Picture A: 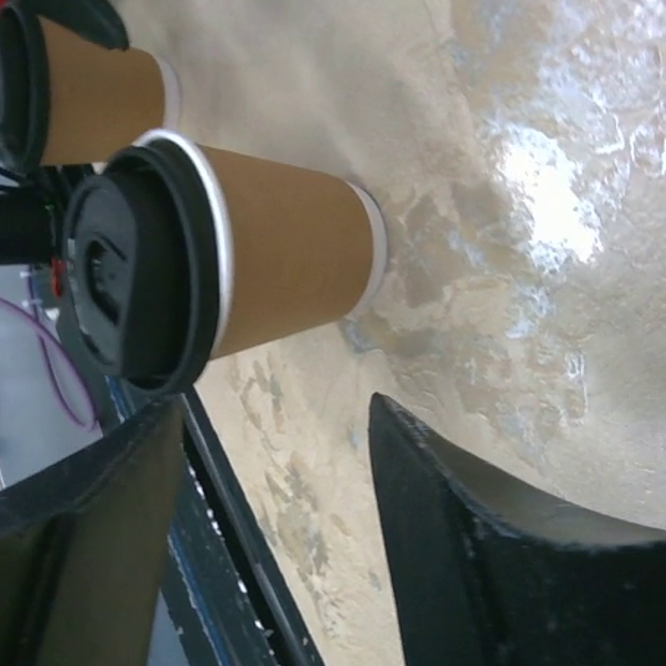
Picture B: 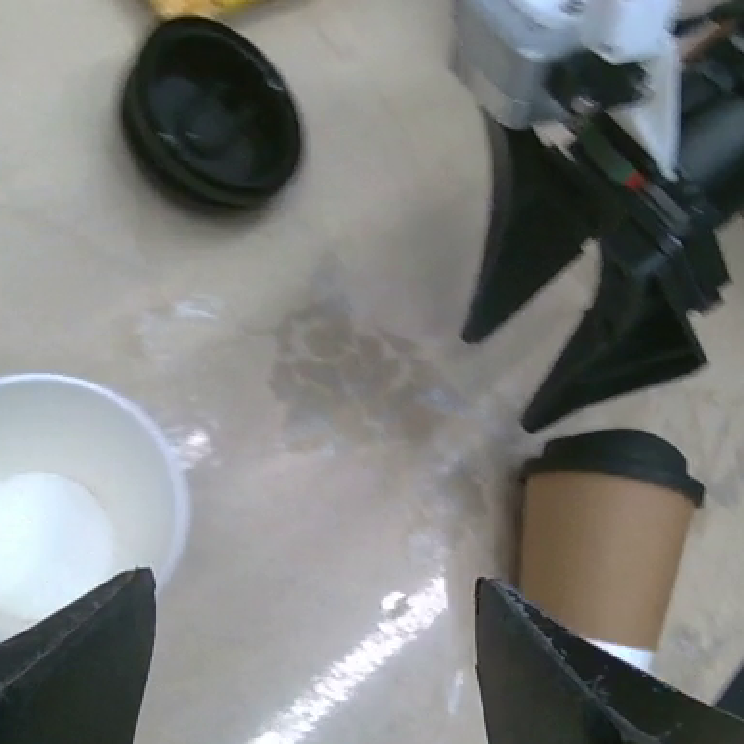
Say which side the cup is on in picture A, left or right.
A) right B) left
B)
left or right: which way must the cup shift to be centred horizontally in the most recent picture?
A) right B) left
A)
